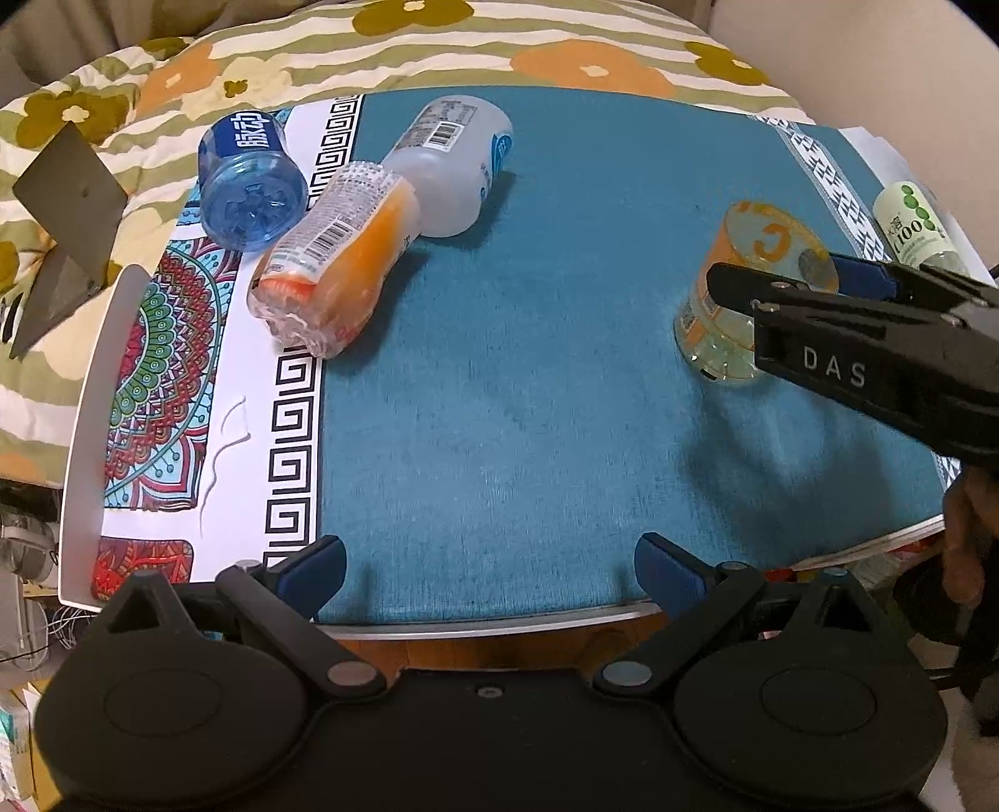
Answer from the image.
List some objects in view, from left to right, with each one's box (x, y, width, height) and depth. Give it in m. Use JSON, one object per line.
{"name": "blue plastic bottle", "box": [198, 110, 110, 143], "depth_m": 0.209}
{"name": "orange packaged bread", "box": [248, 162, 172, 196], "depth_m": 0.177}
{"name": "clear plastic bottle", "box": [382, 95, 131, 142], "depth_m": 0.202}

